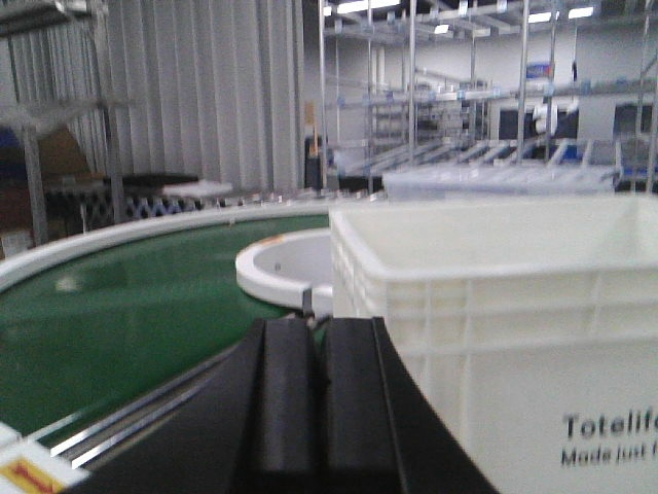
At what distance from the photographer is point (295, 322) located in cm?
11.6

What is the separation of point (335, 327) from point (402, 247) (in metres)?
0.492

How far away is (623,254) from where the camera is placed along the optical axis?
23.53 inches

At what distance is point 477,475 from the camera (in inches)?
2.81

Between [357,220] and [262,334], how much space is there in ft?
1.567

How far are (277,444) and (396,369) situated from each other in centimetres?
2.8

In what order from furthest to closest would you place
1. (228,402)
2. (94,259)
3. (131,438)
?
(94,259) → (131,438) → (228,402)

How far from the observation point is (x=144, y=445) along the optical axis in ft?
0.247

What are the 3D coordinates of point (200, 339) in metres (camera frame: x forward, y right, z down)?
(0.801, -0.177, 0.179)

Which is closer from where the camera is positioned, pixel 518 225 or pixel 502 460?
pixel 502 460

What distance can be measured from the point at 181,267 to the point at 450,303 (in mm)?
1022

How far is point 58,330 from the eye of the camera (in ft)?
2.874

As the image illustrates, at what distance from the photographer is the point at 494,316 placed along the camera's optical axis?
1.071ft

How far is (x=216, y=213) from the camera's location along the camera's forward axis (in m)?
1.854

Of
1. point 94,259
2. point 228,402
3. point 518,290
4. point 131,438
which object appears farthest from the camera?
point 94,259

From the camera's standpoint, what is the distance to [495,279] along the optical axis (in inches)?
12.60

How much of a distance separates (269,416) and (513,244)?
563mm

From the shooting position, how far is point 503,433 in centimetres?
34.7

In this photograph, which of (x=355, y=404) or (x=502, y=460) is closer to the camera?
(x=355, y=404)

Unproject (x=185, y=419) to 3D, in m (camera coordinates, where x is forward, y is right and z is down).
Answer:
(0.083, -0.021, 0.031)

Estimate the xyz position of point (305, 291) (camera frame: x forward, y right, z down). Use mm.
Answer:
(898, -14, 118)

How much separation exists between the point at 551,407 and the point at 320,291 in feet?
1.853

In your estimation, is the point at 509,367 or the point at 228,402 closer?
the point at 228,402
